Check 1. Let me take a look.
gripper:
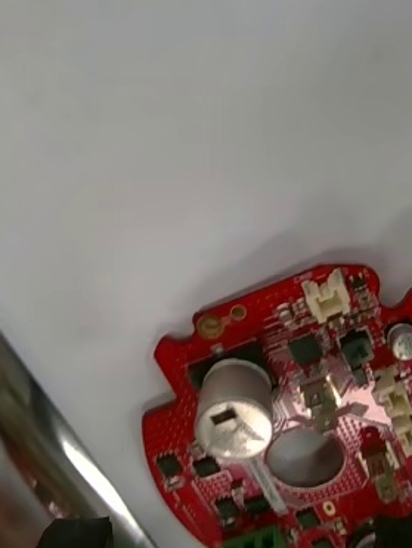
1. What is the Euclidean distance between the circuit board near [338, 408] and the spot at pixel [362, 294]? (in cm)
~2.9 cm.
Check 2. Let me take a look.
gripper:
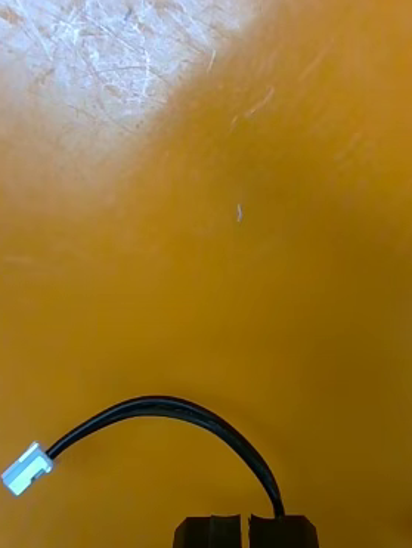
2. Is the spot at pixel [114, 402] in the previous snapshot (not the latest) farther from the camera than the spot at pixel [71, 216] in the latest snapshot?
Yes.
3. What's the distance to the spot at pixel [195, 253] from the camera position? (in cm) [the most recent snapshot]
~11.1 cm.
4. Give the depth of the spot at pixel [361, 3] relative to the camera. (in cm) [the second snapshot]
~10.1 cm.
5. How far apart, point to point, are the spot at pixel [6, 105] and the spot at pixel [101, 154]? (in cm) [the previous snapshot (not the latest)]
~1.9 cm.
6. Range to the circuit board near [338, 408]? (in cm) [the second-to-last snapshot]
~13.1 cm.
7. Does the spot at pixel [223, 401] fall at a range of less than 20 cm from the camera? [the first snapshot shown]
Yes.
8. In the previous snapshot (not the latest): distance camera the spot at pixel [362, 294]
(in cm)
~12.0 cm.
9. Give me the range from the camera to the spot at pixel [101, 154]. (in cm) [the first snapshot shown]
~11.6 cm.
